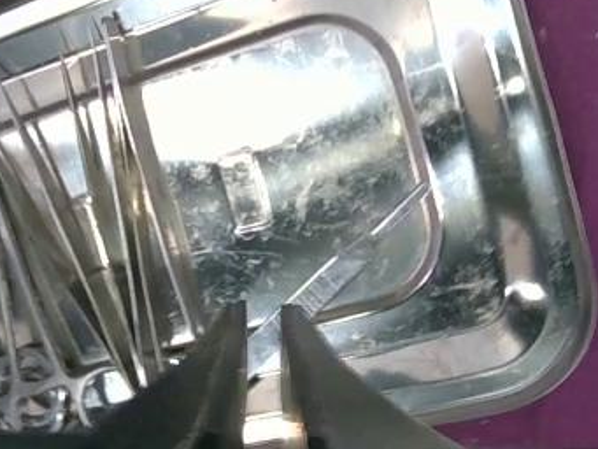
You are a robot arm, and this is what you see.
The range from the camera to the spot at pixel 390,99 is 20.7 centimeters.
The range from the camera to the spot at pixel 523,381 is 20.7 centimeters.
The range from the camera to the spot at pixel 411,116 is 20.6 centimeters.
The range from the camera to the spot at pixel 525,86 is 19.9 centimeters.
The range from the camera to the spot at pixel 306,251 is 21.7 centimeters.
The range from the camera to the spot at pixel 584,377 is 20.4 centimeters.
